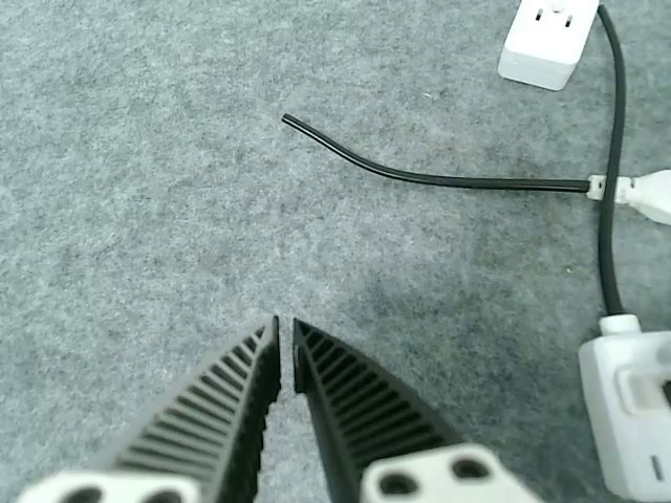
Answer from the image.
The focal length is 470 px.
Of the two, the spot at pixel [123, 195] and the spot at pixel [651, 291], the farther is the spot at pixel [123, 195].
The spot at pixel [526, 400] sits 17 cm from the camera.
Seen from the camera, the white socket at [547, 40] lies at a depth of 19 cm.
Seen from the camera, the spot at pixel [124, 405] lies at a depth of 19 cm.
The direct distance between the spot at pixel [157, 351] and the white socket at [547, 40] works out to 20 cm.
Of the spot at pixel [74, 485] and the spot at pixel [306, 186], the camera is closer to the spot at pixel [74, 485].
